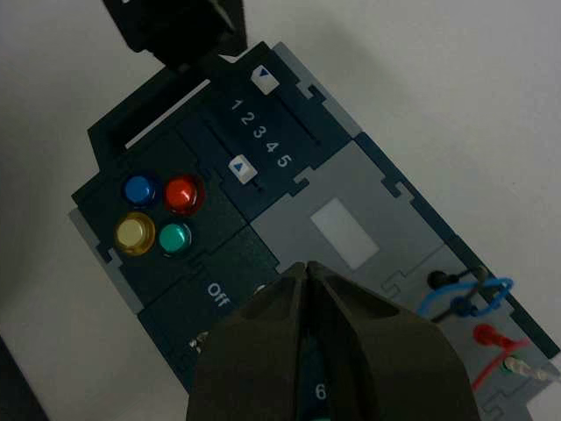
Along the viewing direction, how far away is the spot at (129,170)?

Around 294 mm

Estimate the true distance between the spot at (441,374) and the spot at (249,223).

Around 215 mm

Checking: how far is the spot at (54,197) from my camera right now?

Around 394 mm

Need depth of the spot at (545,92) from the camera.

Around 349 mm

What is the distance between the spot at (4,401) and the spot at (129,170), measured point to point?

Around 448 mm

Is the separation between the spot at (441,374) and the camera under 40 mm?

No

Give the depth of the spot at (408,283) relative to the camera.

Around 256 mm

